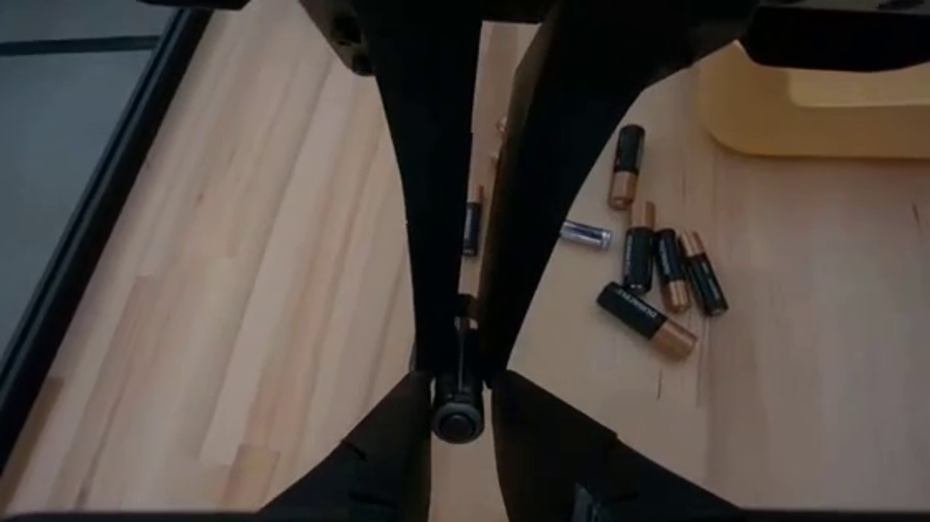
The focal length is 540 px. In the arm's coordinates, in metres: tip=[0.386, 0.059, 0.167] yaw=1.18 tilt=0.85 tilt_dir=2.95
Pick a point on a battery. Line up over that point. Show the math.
Battery: pixel (455, 406)
Going straight down, the gripper lands at: (454, 396)
Gap right in the image ≈ 0.001 m
Gap up in the image ≈ -0.004 m
Image right, in the arm's axes = (cos(yaw), sin(yaw)) = (cos(1.18), sin(1.18)) = (0.381, 0.925)
Image up, in the arm's axes = (-sin(yaw), cos(yaw)) = (-0.925, 0.381)
Move = gap right × image right + gap up × image up = 0.001 × (0.381, 0.925) + (-0.004) × (-0.925, 0.381) = (0.004, -0.001) m
Goal = tip + move = (0.386, 0.059) + (0.004, -0.001) = (0.390, 0.058) m
Distance to move = √(0.004² + (-0.001)²) = 0.004 m
Lined up before moving (within 0.02 m)? 0.004 < 0.02, so yes
